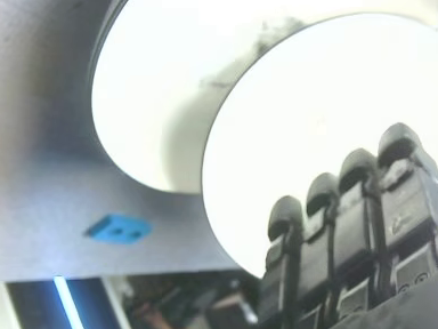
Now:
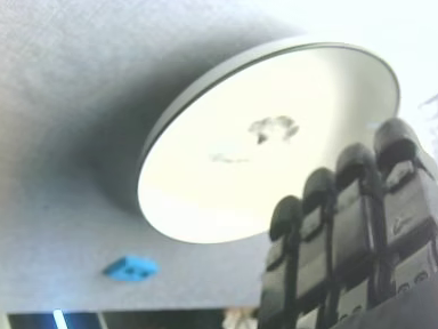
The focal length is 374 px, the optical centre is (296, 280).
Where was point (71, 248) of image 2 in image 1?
[36, 204]
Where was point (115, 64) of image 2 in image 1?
out of view
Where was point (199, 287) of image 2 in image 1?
[203, 248]
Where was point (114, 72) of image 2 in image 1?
out of view
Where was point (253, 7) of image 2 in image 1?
out of view
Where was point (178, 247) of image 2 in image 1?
[171, 202]
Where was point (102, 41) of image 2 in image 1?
out of view
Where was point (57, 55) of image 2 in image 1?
out of view
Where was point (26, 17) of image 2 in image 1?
out of view
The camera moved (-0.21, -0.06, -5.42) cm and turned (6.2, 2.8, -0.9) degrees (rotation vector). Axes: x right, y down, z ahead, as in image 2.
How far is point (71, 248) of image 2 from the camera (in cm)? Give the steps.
Match in image 1: (36, 204)
Lens distortion: small
Without the rotation = (36, 204) rotated by (-6.2, -2.8, 0.9) degrees = (14, 239)
Shift in x = 14 - 71 = -57 px
Pixels from centre = 14 - 296 = -282 px
Depth = (focal length × move right - pixels from centre × move ahead) / shift = (374 × (-0.21) - (-282) × (-5.42)) / (-57) = (-78.54 - 1528.44) / (-57) = -1606.98 / (-57) = 28.2 cm
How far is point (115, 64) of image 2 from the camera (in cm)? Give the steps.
Match in image 1: out of view, so can't triangulate
Depth ≈ 16.9 cm
